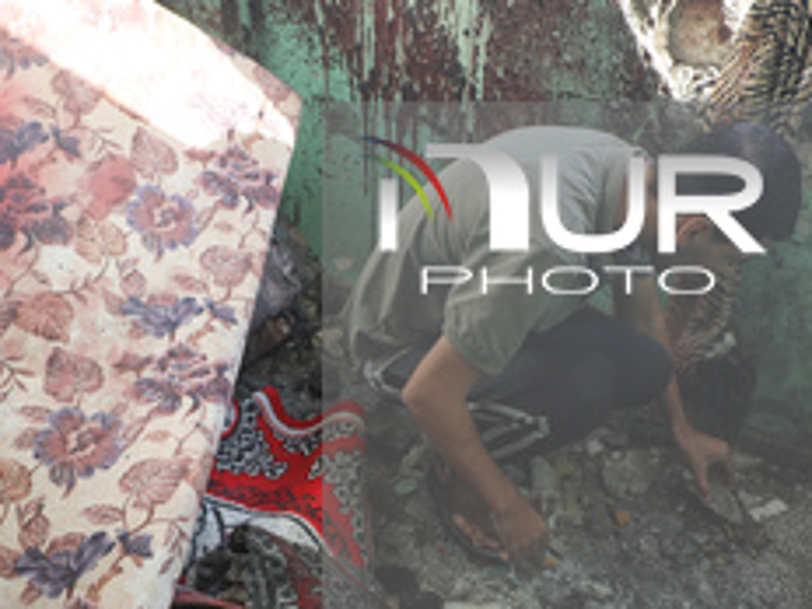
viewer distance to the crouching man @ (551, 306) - 186 cm
